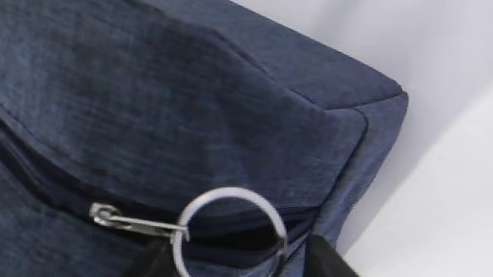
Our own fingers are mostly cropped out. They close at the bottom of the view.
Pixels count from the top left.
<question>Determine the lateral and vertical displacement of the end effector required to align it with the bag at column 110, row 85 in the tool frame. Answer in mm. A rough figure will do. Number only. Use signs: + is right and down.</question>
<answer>(-29, -46)</answer>
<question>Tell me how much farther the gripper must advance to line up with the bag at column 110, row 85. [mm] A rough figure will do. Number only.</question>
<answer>13</answer>
